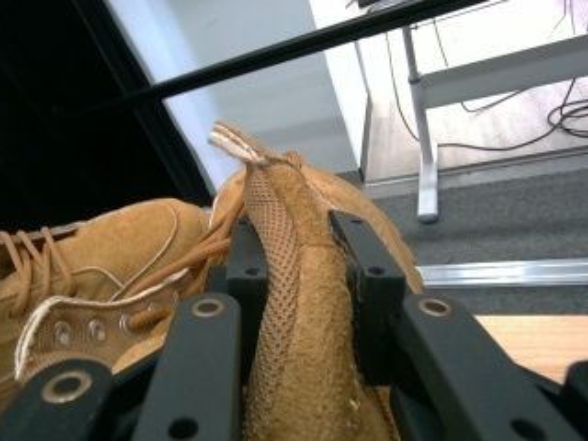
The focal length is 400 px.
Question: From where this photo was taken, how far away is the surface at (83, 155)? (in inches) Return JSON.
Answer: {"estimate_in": 51.7}

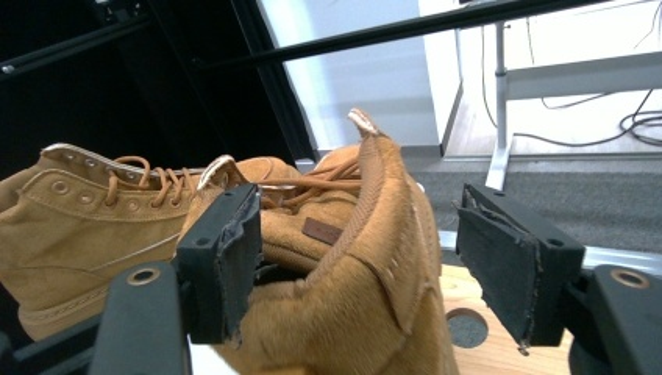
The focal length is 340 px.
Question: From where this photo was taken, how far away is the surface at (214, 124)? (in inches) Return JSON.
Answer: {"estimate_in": 57.7}

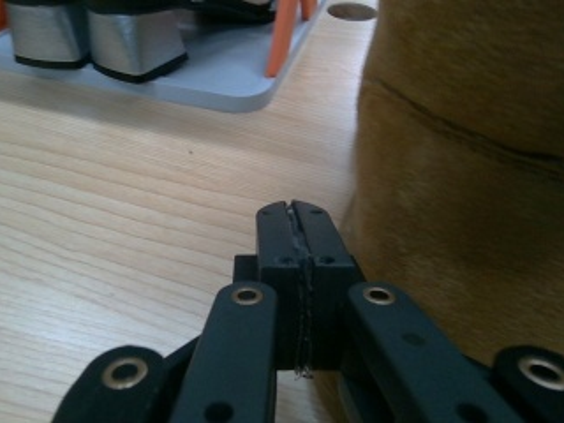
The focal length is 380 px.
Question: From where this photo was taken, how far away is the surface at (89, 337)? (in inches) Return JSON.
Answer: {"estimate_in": 5.6}

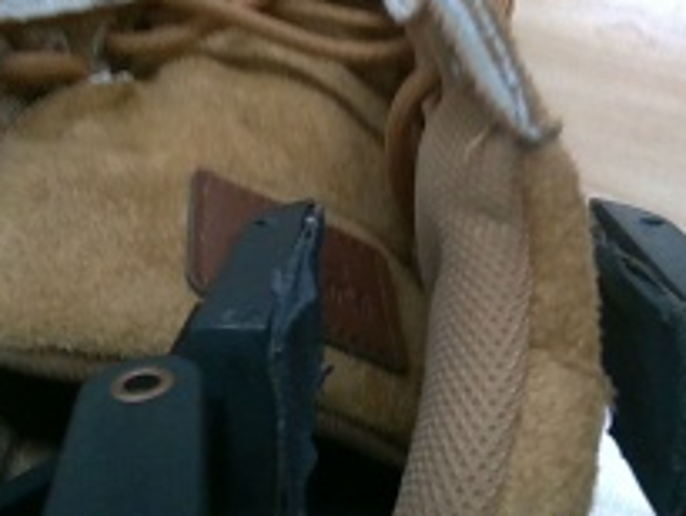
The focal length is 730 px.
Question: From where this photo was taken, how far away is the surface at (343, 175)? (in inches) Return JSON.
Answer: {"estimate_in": 6.1}

